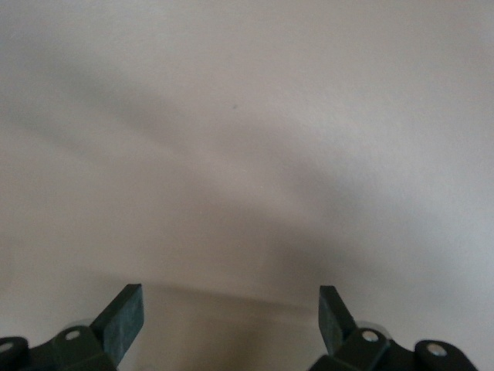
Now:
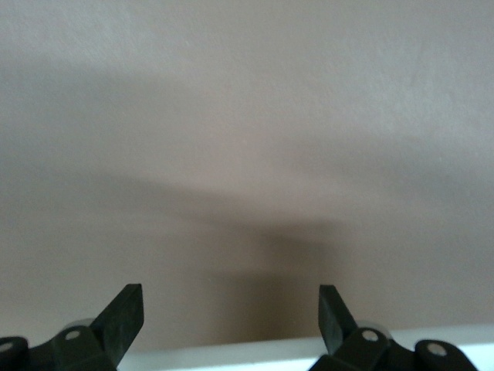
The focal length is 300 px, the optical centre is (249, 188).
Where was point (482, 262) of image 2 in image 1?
hidden
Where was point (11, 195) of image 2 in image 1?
[91, 240]
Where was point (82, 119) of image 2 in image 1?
[171, 210]
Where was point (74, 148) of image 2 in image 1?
[156, 225]
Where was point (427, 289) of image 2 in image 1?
hidden
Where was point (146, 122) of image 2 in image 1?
[214, 225]
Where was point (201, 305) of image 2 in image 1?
[198, 339]
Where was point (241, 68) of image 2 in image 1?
[289, 214]
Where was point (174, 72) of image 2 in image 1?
[246, 203]
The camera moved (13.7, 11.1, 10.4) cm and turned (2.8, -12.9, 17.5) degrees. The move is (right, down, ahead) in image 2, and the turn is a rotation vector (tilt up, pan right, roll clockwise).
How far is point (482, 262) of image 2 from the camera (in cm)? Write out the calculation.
In image 1: hidden, so can't triangulate
Depth by eye ≈ 27.7 cm
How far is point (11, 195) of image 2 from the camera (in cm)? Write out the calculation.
In image 1: (91, 240)
Lens distortion: small
Without the rotation = (91, 240) rotated by (-2.8, 12.9, -17.5) degrees = (190, 283)
Parallax in x = 190 - 11 = 179 px
Pixels from centre = 190 - 249 = -59 px
Depth = (focal length · move right - pixels from centre · move ahead) / parallax = (300 · 13.7 - (-59) · 10.4) / 179 = (4110 - (-613.6)) / 179 = 4723.6 / 179 = 26.4 cm
